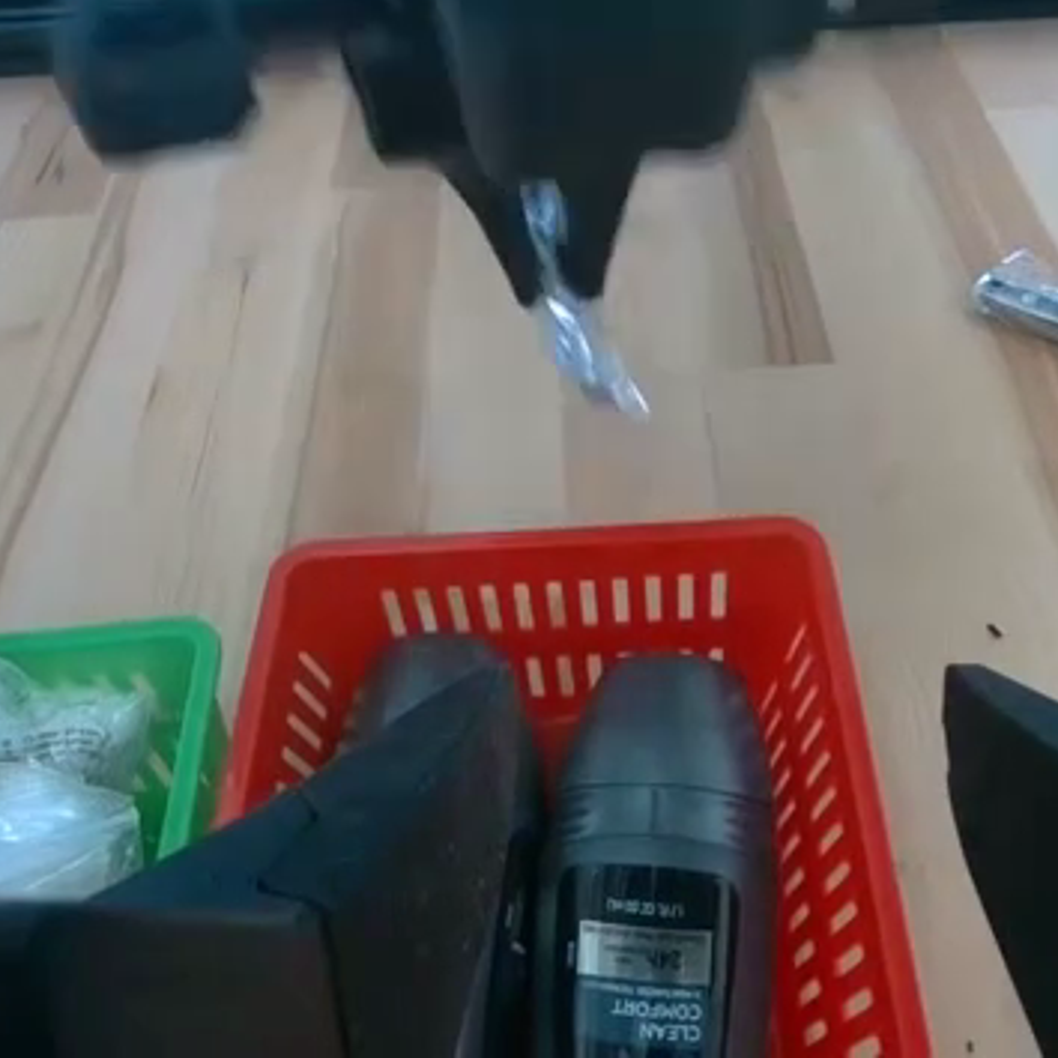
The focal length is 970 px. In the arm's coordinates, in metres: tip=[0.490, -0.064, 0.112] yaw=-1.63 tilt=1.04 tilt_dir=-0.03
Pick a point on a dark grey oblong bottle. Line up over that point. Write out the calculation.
Dark grey oblong bottle: pixel (661, 859)
Spot straight below the gripper: (736, 926)
Offset right in the image ≈ -0.013 m
Offset up in the image ≈ 0.010 m
Image right, in the arm's axes = (cos(yaw), sin(yaw)) = (cos(-1.63), sin(-1.63)) = (-0.059, -0.998)
Image up, in the arm's axes = (-sin(yaw), cos(yaw)) = (0.998, -0.059)
Move = offset right × image right + offset up × image up = -0.013 × (-0.059, -0.998) + 0.010 × (0.998, -0.059) = (0.011, 0.012) m
Target = tip + move = (0.490, -0.064) + (0.011, 0.012) = (0.501, -0.052) m
Distance to move = √(0.011² + 0.012²) = 0.016 m
Lined up before moving (within 0.02 m)? 0.016 < 0.02, so yes
